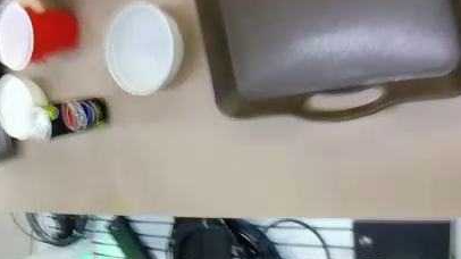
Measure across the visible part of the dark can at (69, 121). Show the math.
Actual span ≈ 4.5 cm
Endpoints: (66, 102), (72, 133)
Span in the image = √((72 − 66)² + (133 − 102)²) = 32 px
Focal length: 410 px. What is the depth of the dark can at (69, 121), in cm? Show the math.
Depth = focal length × actual span / span in the image = 410 × 4.5 / 32 = 57.7 cm
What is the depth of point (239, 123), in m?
0.479
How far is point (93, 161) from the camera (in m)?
0.662
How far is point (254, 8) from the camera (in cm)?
42.0
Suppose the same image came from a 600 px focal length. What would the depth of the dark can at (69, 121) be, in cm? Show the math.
Depth = focal length × actual span / span in the image = 600 × 4.5 / 32 = 84.4 cm
